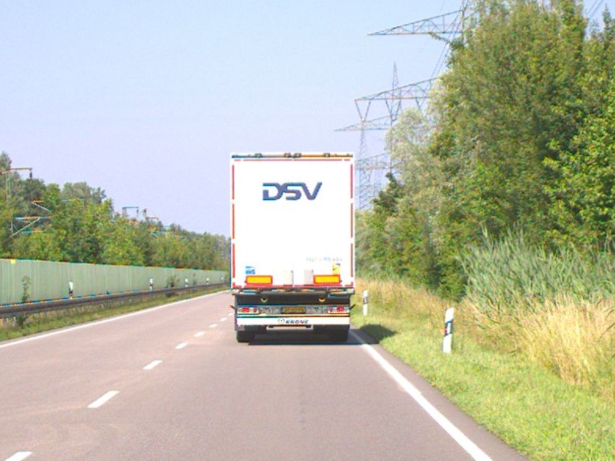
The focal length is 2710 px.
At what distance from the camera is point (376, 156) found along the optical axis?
55.4 metres

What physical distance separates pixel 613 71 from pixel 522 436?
4318cm

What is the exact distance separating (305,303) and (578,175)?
16012mm

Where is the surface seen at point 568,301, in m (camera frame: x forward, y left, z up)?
(46.37, -4.47, -1.21)

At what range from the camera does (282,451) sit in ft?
74.9

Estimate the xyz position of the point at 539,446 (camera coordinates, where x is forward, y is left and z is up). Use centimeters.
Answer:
(2334, -200, -185)

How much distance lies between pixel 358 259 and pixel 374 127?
8.82 ft

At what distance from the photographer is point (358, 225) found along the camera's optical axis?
181 ft

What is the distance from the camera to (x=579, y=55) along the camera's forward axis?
69979 millimetres

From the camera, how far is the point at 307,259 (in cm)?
5555

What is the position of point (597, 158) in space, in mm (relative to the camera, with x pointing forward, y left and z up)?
(68102, -7268, 1796)

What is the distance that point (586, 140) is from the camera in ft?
226

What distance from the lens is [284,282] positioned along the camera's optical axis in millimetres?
55233

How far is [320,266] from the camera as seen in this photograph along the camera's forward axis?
55.2 metres

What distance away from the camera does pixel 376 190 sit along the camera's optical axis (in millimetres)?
55360

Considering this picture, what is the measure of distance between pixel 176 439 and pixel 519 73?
52314 mm
